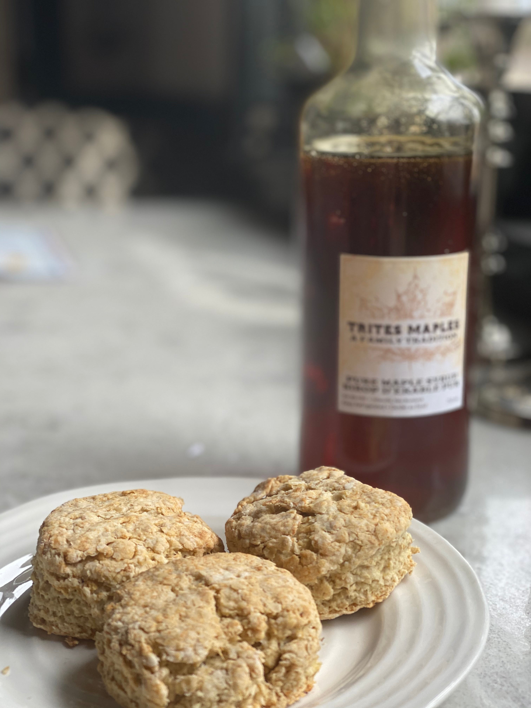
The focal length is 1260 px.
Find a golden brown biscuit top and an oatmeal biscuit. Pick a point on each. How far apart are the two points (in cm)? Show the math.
Golden brown biscuit top: pixel (211, 608), depth ≈ 40.1 cm
Oatmeal biscuit: pixel (105, 553), depth ≈ 42.7 cm
Difference across the image ≈ 3.9 cm
Depth difference = 42.7 − 40.1 = 2.6 cm
Total distance = √(difference across the image² + depth difference²) = √(3.9² + 2.6²) = 4.7 cm
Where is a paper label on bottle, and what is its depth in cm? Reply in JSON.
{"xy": [401, 335], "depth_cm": 51.2}
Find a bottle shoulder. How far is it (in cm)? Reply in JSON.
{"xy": [393, 105], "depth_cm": 51.5}
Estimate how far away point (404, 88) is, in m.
0.514
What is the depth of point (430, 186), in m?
0.509
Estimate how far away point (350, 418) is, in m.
0.530
